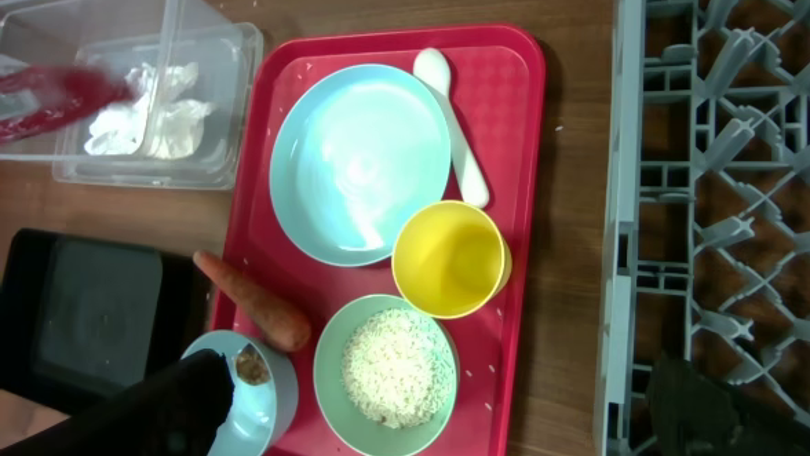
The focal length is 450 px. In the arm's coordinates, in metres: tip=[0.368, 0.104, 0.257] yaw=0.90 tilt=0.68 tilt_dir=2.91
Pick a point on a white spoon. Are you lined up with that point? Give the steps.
White spoon: pixel (430, 65)
Where the gripper would land if lowered vertically: (549, 312)
Offset right in the image ≈ -0.095 m
Offset up in the image ≈ 0.213 m
Image right, in the arm's axes = (cos(yaw), sin(yaw)) = (cos(0.90), sin(0.90)) = (0.622, 0.783)
Image up, in the arm's axes = (-sin(yaw), cos(yaw)) = (-0.783, 0.622)
Move = offset right × image right + offset up × image up = -0.095 × (0.622, 0.783) + 0.213 × (-0.783, 0.622) = (-0.226, 0.058) m
Target = tip + move = (0.368, 0.104) + (-0.226, 0.058) = (0.142, 0.162) m
Length of the move = √((-0.226)² + 0.058²) = 0.233 m
Lined up (within 0.02 m)? 0.233 ≥ 0.02, so no
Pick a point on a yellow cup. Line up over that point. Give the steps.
Yellow cup: pixel (451, 254)
Where the gripper would land if lowered vertically: (549, 312)
Offset right in the image ≈ -0.074 m
Offset up in the image ≈ 0.045 m
Image right, in the arm's axes = (cos(yaw), sin(yaw)) = (cos(0.90), sin(0.90)) = (0.622, 0.783)
Image up, in the arm's axes = (-sin(yaw), cos(yaw)) = (-0.783, 0.622)
Move = offset right × image right + offset up × image up = -0.074 × (0.622, 0.783) + 0.045 × (-0.783, 0.622) = (-0.081, -0.030) m
Target = tip + move = (0.368, 0.104) + (-0.081, -0.030) = (0.287, 0.074) m
Length of the move = √((-0.081)² + (-0.030)²) = 0.086 m
Lined up before moving (within 0.02 m)? 0.086 ≥ 0.02, so no
